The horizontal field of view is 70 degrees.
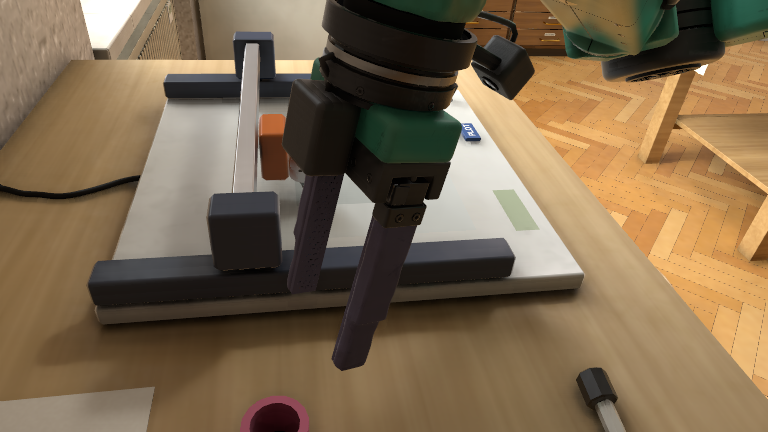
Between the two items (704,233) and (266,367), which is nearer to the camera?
(266,367)

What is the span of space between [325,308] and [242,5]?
6.583 feet

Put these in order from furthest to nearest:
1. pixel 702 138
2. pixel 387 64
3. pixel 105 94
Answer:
pixel 702 138 → pixel 105 94 → pixel 387 64

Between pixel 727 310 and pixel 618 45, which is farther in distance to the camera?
pixel 727 310

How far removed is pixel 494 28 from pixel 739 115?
147.0 cm

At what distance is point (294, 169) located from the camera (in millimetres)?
513

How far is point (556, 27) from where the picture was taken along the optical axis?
3.43m

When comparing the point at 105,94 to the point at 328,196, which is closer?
the point at 328,196

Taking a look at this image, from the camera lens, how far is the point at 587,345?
43.6 centimetres

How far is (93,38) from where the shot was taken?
0.99 m

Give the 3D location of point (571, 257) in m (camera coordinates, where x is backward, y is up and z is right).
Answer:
(-0.494, -0.037, 0.168)

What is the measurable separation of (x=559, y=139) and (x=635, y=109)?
2.193ft

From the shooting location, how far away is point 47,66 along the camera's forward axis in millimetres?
759

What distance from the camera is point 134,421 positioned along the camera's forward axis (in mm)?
356

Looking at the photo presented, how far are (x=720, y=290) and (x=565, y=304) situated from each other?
1.66m

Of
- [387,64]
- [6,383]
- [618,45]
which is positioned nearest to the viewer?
[387,64]

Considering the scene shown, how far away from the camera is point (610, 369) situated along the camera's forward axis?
1.372 ft

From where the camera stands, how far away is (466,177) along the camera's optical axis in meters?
0.59

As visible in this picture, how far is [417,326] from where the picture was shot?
441 millimetres

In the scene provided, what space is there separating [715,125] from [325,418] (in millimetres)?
2518

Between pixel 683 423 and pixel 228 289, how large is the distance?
0.34 meters

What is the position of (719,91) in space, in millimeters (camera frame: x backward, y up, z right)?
(-3293, 746, 2010)

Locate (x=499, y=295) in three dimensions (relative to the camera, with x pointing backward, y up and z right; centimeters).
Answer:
(-47.6, -6.9, 10.0)
